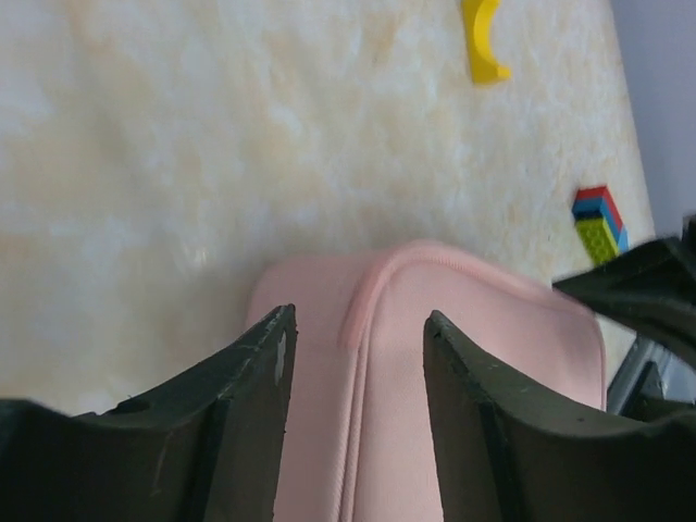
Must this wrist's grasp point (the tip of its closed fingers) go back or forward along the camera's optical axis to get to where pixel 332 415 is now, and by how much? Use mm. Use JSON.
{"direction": "forward", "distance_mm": 23}

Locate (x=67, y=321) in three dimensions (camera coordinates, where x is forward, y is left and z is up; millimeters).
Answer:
(196, 117, -25)

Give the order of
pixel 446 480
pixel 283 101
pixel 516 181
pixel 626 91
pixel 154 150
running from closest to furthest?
pixel 446 480 → pixel 154 150 → pixel 283 101 → pixel 516 181 → pixel 626 91

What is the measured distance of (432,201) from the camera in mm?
365

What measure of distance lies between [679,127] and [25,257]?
2.859 feet

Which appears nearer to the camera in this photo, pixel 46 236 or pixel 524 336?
pixel 46 236

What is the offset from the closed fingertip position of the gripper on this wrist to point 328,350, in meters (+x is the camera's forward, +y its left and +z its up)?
(0.034, 0.010, -0.016)

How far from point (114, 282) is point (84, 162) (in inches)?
2.10

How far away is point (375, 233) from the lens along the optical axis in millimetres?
320

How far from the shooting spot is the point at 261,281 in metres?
0.255

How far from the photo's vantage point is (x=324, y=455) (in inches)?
6.61

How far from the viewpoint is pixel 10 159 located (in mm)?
186

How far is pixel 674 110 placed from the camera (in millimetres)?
721

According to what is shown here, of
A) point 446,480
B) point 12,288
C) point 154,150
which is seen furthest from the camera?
point 154,150

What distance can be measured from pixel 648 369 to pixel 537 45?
0.481m

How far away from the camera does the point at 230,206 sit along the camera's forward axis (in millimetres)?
249

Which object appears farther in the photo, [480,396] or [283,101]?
[283,101]

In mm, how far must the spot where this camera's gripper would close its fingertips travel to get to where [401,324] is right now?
49

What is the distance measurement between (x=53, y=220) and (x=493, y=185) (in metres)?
0.348

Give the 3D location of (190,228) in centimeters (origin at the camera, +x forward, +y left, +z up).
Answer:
(23.4, 7.8, 1.6)

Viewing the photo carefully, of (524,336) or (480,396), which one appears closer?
(480,396)

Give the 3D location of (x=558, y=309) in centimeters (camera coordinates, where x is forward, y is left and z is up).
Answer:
(28.7, -13.0, -3.0)

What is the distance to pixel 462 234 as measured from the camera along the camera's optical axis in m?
0.390

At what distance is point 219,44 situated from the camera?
249mm

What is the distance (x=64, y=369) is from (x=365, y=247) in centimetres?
18.4

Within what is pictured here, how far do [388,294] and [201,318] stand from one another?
0.100 meters

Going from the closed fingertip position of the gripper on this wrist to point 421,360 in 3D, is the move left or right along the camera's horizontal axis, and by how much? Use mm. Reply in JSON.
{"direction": "right", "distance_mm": 29}
